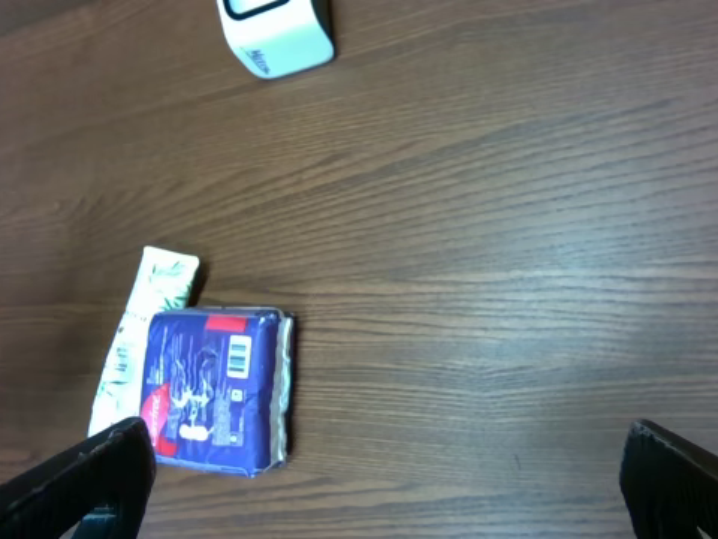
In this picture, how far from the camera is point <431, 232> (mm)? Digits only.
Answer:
406
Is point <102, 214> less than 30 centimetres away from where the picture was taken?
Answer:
no
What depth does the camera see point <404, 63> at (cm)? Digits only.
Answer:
43.8
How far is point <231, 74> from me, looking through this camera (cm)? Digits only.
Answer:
51.7
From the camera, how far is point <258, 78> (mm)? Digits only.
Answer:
502
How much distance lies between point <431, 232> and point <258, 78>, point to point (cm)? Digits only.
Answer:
25.2
